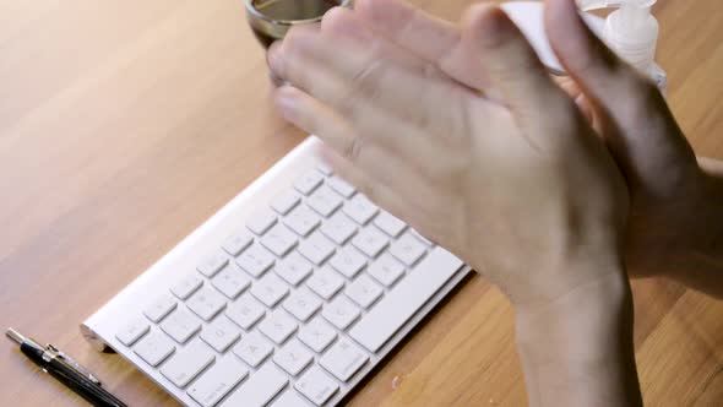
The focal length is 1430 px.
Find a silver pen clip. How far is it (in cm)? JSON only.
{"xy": [75, 364], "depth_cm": 74.5}
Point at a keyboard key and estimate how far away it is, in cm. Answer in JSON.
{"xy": [405, 299], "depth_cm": 75.3}
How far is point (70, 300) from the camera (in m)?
0.782
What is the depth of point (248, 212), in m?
0.798
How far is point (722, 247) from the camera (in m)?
0.727
